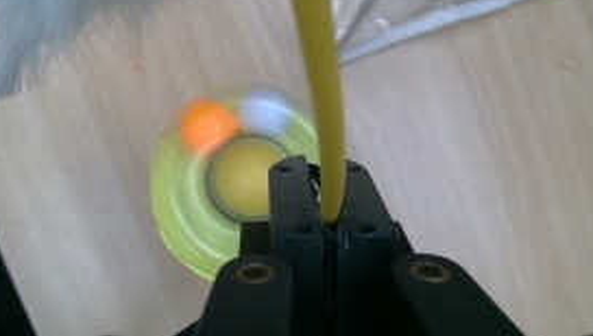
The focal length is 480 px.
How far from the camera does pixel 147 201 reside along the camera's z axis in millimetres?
306

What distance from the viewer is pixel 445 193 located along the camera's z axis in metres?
0.352

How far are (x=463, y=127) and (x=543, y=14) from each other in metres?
0.111

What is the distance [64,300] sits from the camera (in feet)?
0.969

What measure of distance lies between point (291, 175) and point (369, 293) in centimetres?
4.0

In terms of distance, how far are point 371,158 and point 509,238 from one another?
4.91 inches

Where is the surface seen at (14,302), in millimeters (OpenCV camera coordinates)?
(-218, 104, 356)

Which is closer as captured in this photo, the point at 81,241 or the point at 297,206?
the point at 297,206

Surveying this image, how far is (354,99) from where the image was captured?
0.336 m

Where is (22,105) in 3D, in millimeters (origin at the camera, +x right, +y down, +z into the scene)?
(-172, -39, 289)

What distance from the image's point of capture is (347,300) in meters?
0.083

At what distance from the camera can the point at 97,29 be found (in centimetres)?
29.7

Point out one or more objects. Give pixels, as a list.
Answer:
- yellow wand (312, 64)

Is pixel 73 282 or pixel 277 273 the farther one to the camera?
pixel 73 282

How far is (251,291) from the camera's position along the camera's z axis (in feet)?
0.227

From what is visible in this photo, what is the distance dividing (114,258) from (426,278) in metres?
0.269

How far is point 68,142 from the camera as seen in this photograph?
29.4 centimetres

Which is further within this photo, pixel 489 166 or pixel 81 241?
pixel 489 166
